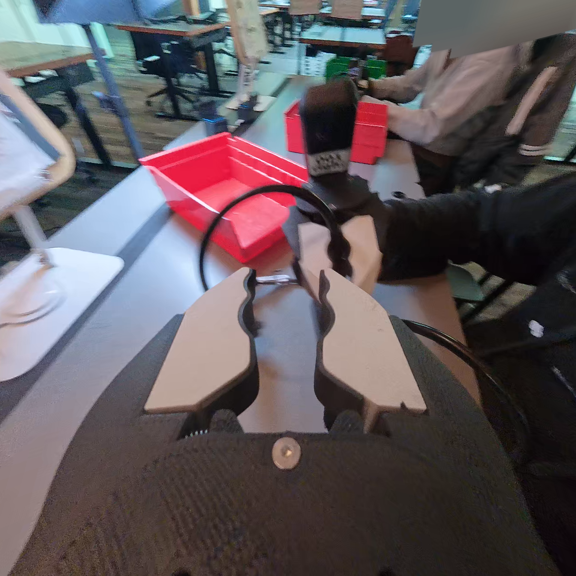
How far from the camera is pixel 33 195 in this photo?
1.002 ft

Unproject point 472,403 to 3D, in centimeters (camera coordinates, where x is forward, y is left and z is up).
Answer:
(6.4, -4.8, -3.0)

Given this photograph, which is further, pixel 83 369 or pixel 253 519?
pixel 83 369

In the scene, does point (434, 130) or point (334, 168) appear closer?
point (334, 168)

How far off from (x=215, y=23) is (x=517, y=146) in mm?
3468

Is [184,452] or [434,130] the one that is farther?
[434,130]

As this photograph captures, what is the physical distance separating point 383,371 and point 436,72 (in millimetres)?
1320

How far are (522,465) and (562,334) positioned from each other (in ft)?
0.476

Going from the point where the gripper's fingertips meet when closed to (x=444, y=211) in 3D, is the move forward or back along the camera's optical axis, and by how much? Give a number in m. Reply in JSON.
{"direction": "forward", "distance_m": 0.243}

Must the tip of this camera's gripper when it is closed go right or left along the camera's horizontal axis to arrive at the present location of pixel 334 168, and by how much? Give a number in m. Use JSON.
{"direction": "right", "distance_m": 0.047}

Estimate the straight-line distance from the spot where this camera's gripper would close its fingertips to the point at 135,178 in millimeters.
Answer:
683

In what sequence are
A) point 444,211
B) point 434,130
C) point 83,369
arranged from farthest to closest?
point 434,130
point 444,211
point 83,369

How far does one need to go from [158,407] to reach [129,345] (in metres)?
0.341

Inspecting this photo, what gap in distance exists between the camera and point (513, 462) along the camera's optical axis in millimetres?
256

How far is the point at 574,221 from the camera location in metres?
0.293

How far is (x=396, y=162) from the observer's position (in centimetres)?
73.3

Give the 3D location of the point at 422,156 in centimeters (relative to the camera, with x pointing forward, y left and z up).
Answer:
(96.9, -53.9, 52.6)

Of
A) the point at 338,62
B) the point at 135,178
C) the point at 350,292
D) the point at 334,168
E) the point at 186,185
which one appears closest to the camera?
the point at 350,292

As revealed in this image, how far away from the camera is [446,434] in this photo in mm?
57

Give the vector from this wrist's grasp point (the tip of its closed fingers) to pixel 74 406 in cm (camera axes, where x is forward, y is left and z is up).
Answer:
(14.5, 25.5, -15.0)

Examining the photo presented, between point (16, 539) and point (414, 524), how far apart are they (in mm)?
372

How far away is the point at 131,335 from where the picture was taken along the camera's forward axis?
1.149 feet

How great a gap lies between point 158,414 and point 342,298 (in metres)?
0.075

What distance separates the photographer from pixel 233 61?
4584mm

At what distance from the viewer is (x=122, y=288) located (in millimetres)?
402

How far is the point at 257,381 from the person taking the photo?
7.9 cm

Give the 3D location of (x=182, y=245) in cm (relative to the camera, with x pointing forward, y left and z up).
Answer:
(47.4, 20.6, 8.3)
